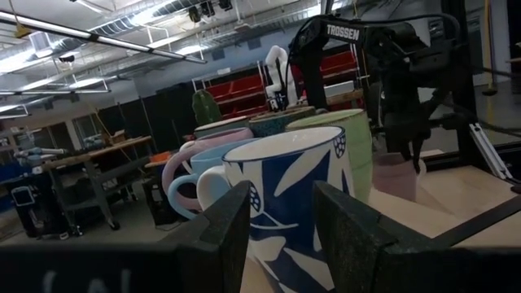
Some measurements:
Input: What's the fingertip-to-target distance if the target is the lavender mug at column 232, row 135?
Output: 23.5 cm
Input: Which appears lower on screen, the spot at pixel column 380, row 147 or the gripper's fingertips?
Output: the gripper's fingertips
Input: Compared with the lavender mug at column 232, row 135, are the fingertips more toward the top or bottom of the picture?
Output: bottom
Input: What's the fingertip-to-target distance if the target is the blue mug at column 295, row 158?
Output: 3.6 cm
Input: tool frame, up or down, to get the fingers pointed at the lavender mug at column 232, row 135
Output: down
